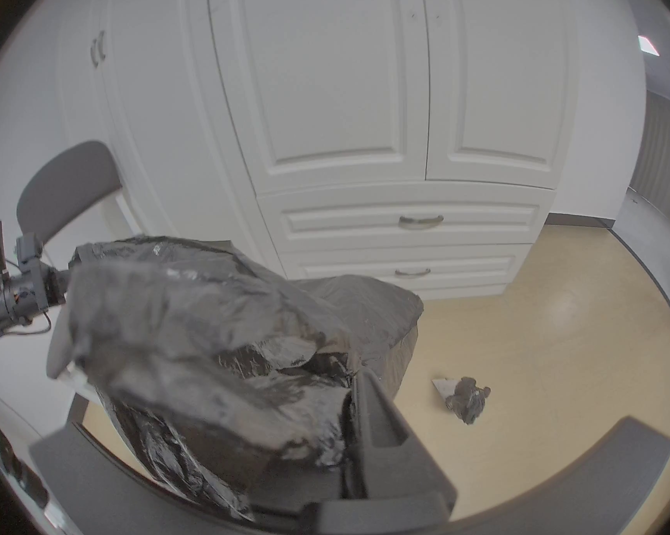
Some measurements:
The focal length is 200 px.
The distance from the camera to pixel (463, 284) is 61 cm.
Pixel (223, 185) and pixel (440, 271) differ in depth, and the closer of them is pixel (223, 185).
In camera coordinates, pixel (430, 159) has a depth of 37 cm.
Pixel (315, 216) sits 49 cm from the camera.
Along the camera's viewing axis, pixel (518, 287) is 65 cm out.
